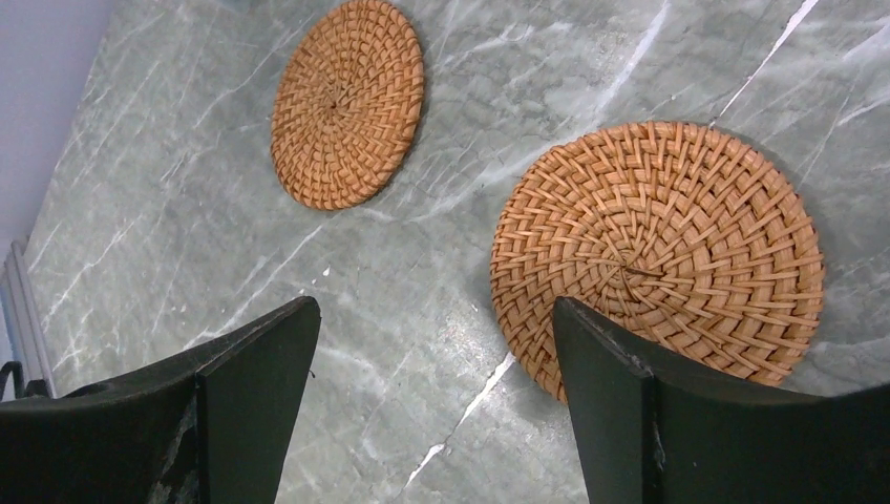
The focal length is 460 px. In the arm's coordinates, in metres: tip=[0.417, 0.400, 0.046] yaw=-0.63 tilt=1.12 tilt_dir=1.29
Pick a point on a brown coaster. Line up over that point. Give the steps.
Brown coaster: pixel (656, 225)
Where the gripper would land: (489, 308)
Offset right in the image ~ 0.063 m
Offset up in the image ~ 0.025 m
Image right, in the arm's axes = (cos(yaw), sin(yaw)) = (cos(-0.63), sin(-0.63)) = (0.808, -0.589)
Image up, in the arm's axes = (-sin(yaw), cos(yaw)) = (0.589, 0.808)
Move = offset right * image right + offset up * image up = 0.063 * (0.808, -0.589) + 0.025 * (0.589, 0.808) = (0.066, -0.017) m
Target = tip + move = (0.417, 0.400) + (0.066, -0.017) = (0.483, 0.383) m
Distance to move = sqrt(0.066**2 + (-0.017)**2) = 0.068 m
Lined up to begin with (within 0.02 m)? 0.068 >= 0.02, so no
